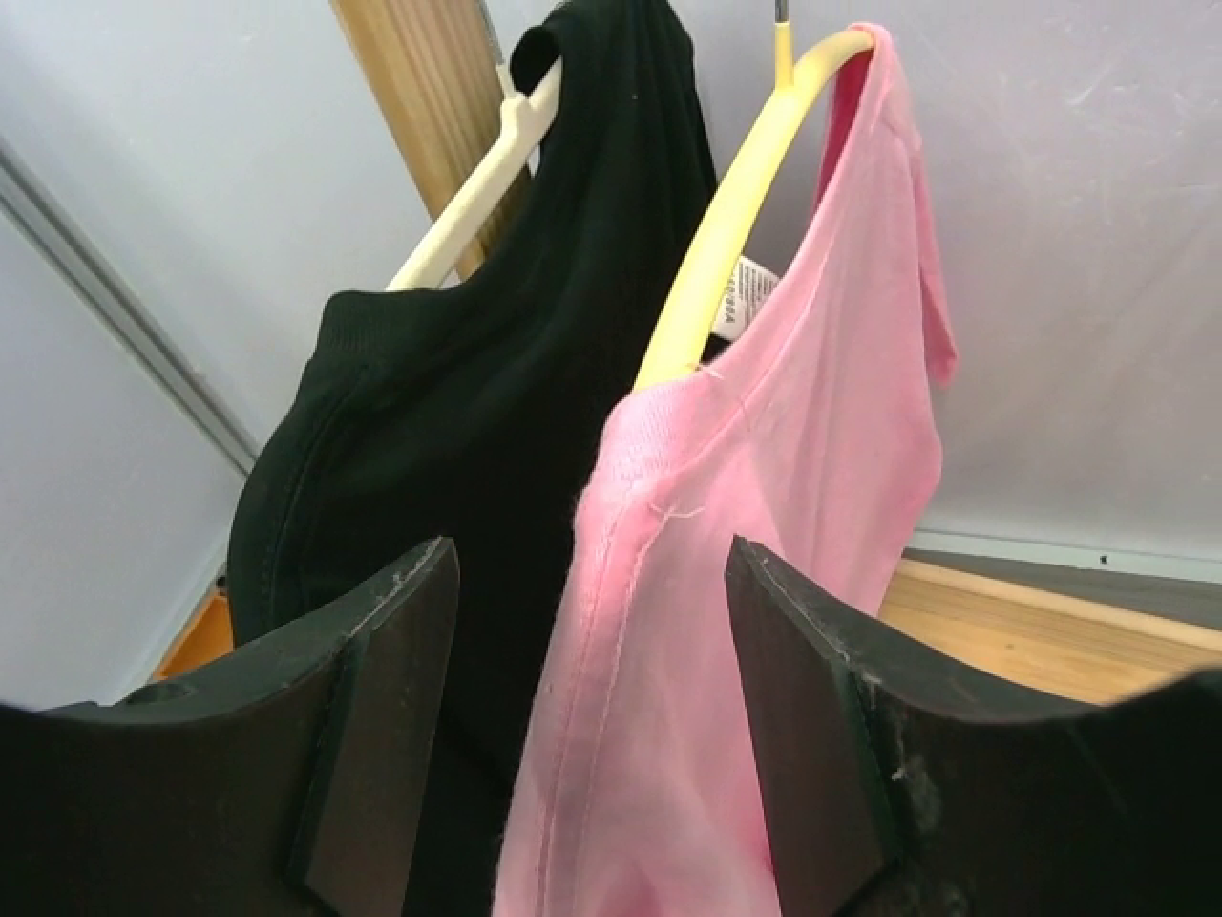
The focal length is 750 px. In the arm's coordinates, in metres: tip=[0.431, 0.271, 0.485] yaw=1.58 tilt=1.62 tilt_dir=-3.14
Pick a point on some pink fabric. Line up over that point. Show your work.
Pink fabric: pixel (642, 658)
Spot straight below the gripper: (589, 556)
Error right in the picture ≈ 0.007 m
Error up in the picture ≈ -0.014 m
Picture right, in the arm's axes = (cos(yaw), sin(yaw)) = (cos(1.58), sin(1.58)) = (-0.009, 1.000)
Picture up, in the arm's axes = (-sin(yaw), cos(yaw)) = (-1.000, -0.009)
Move = error right * picture right + error up * picture up = 0.007 * (-0.009, 1.000) + (-0.014) * (-1.000, -0.009) = (0.014, 0.007) m
New position = tip + move = (0.431, 0.271) + (0.014, 0.007) = (0.445, 0.278) m
Length of the move = sqrt(0.014^2 + 0.007^2) = 0.016 m
Lined up to begin with (within 0.02 m)? 0.016 < 0.02, so yes
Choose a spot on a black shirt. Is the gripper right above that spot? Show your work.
Black shirt: pixel (447, 415)
Spot straight below the gripper: (589, 556)
Error right in the picture ≈ -0.040 m
Error up in the picture ≈ 0.053 m
Picture right, in the arm's axes = (cos(yaw), sin(yaw)) = (cos(1.58), sin(1.58)) = (-0.009, 1.000)
Picture up, in the arm's axes = (-sin(yaw), cos(yaw)) = (-1.000, -0.009)
Move = error right * picture right + error up * picture up = -0.040 * (-0.009, 1.000) + 0.053 * (-1.000, -0.009) = (-0.053, -0.040) m
New position = tip + move = (0.431, 0.271) + (-0.053, -0.040) = (0.378, 0.231) m
Length of the move = sqrt((-0.053)^2 + (-0.040)^2) = 0.066 m
Lined up (within 0.02 m)? 0.066 >= 0.02, so no
